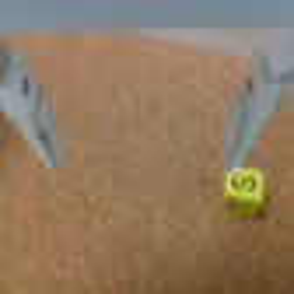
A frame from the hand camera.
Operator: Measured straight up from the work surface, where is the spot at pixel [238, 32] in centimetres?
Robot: 2.6 centimeters
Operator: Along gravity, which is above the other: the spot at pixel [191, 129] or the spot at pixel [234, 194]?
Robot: the spot at pixel [234, 194]
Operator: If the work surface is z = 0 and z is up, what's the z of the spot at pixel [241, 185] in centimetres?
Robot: 3.4 centimeters
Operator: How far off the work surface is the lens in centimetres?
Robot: 33.7 centimeters
